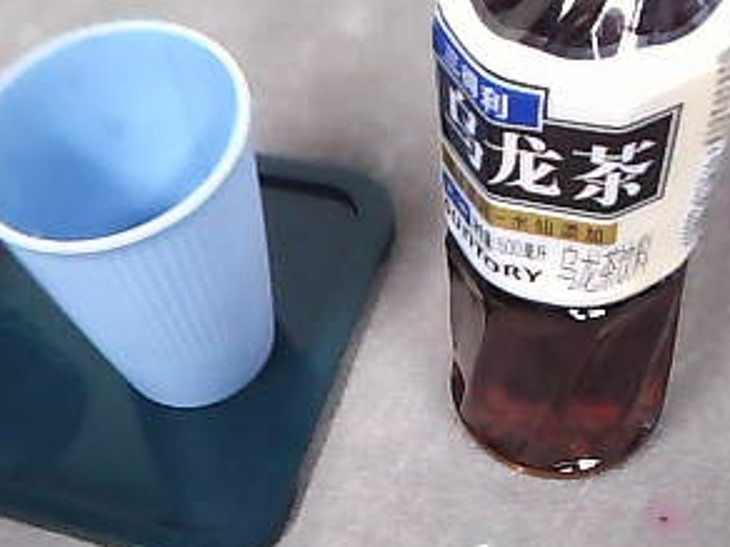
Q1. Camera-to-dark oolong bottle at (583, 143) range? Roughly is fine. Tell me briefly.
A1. Maybe 226mm.

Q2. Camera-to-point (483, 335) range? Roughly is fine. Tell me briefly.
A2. Maybe 303mm.

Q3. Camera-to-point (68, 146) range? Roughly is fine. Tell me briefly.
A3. Maybe 346mm.

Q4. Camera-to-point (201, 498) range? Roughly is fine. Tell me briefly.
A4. Maybe 354mm.

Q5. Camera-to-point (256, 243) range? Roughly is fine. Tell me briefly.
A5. Maybe 330mm.

